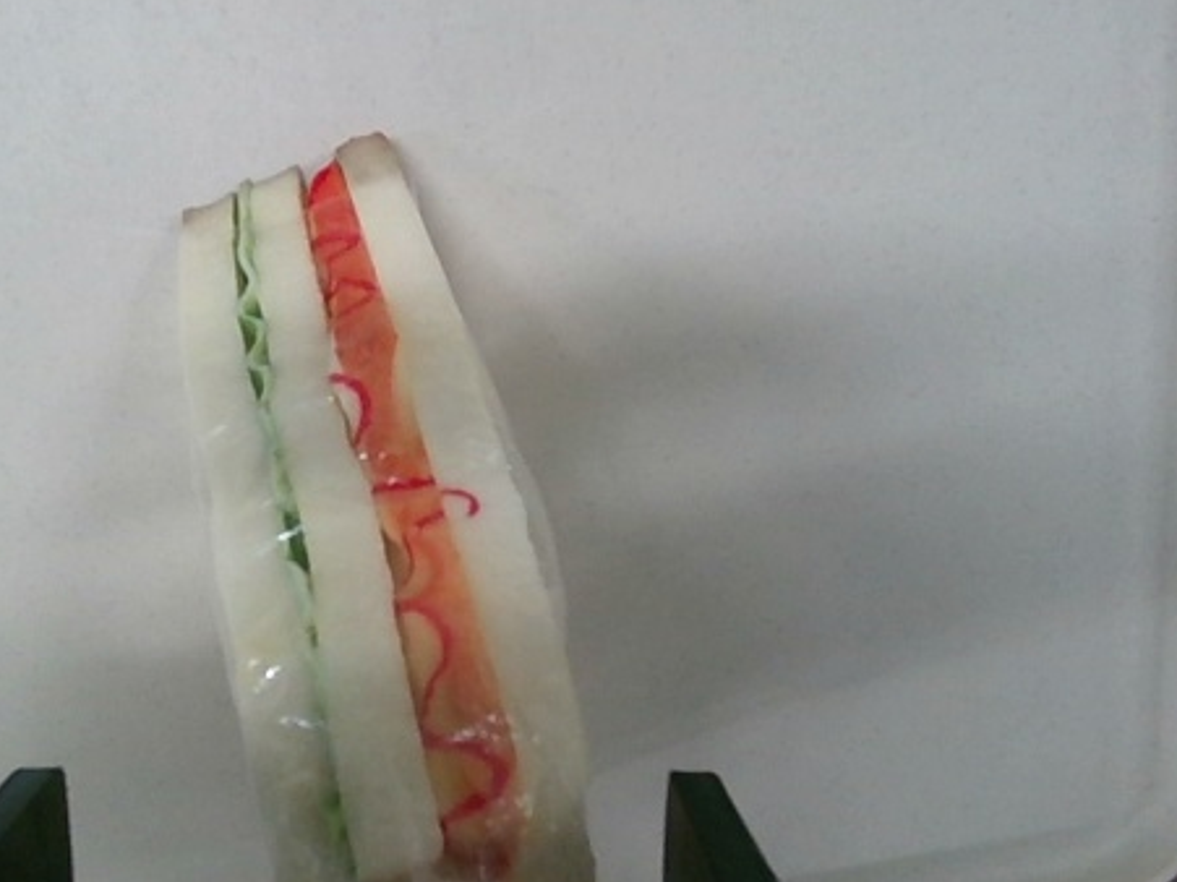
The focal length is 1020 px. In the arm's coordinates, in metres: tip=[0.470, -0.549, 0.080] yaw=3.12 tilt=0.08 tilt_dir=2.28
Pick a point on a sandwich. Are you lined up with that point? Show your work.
Sandwich: pixel (377, 580)
Spot straight below the gripper: (375, 786)
Gap right in the picture ≈ 0.002 m
Gap up in the picture ≈ 0.038 m
Picture right, in the arm's axes = (cos(yaw), sin(yaw)) = (cos(3.12), sin(3.12)) = (-1.000, 0.022)
Picture up, in the arm's axes = (-sin(yaw), cos(yaw)) = (-0.022, -1.000)
Move = gap right × picture right + gap up × picture up = 0.002 × (-1.000, 0.022) + 0.038 × (-0.022, -1.000) = (-0.003, -0.038) m
New position = tip + move = (0.470, -0.549) + (-0.003, -0.038) = (0.467, -0.587) m
Distance to move = √((-0.003)² + (-0.038)²) = 0.038 m
Lined up (within 0.02 m)? 0.038 ≥ 0.02, so no
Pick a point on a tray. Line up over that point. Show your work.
Tray: pixel (865, 215)
Spot straight below the gripper: (375, 786)
Gap right in the picture ≈ 0.109 m
Gap up in the picture ≈ 0.089 m
Picture right, in the arm's axes = (cos(yaw), sin(yaw)) = (cos(3.12), sin(3.12)) = (-1.000, 0.022)
Picture up, in the arm's axes = (-sin(yaw), cos(yaw)) = (-0.022, -1.000)
Move = gap right × picture right + gap up × picture up = 0.109 × (-1.000, 0.022) + 0.089 × (-0.022, -1.000) = (-0.111, -0.087) m
New position = tip + move = (0.470, -0.549) + (-0.111, -0.087) = (0.359, -0.636) m
Distance to move = √((-0.111)² + (-0.087)²) = 0.141 m
Lined up before the move (within 0.02 m)? 0.141 ≥ 0.02, so no
